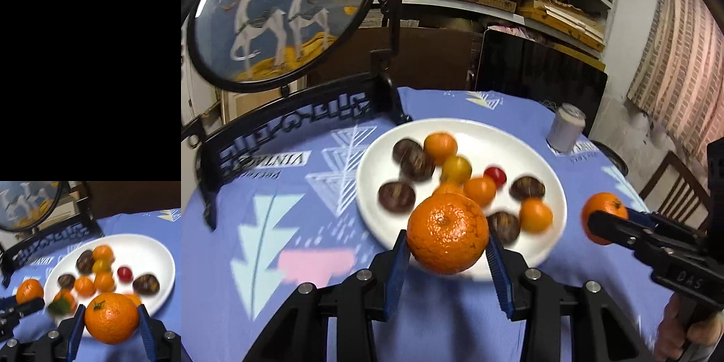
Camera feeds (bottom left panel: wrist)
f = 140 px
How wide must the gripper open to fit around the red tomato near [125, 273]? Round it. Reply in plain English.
The breadth of the red tomato near [125, 273] is about 3 cm.

